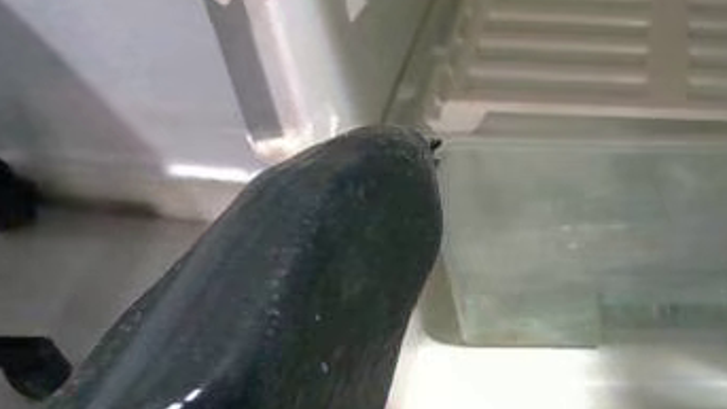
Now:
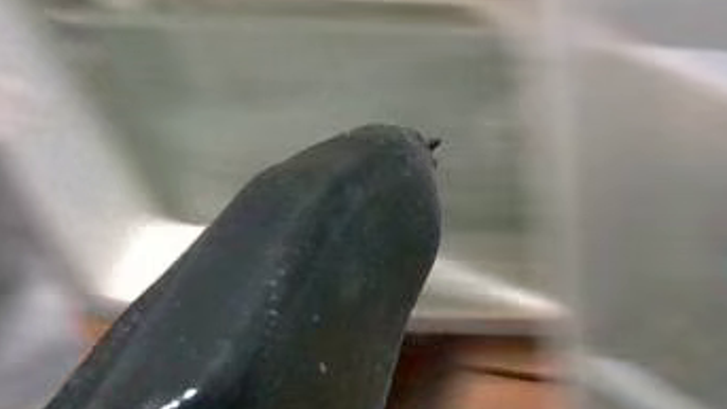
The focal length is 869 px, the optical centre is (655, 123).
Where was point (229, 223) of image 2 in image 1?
on the gripper
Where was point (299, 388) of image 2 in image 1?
on the gripper
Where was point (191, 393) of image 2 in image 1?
on the gripper
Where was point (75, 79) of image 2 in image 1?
hidden
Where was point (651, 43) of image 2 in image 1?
out of view
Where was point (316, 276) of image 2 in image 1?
on the gripper
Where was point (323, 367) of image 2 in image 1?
on the gripper
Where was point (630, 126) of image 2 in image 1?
out of view
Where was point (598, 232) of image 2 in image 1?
out of view
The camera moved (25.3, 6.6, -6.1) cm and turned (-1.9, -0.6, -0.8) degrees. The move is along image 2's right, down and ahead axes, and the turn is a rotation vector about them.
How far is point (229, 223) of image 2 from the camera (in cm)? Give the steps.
In image 1: it moves with the camera, so can't triangulate
Estimated depth ≈ 7.0 cm
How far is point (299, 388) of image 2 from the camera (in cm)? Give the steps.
In image 1: it moves with the camera, so can't triangulate
Estimated depth ≈ 6.6 cm
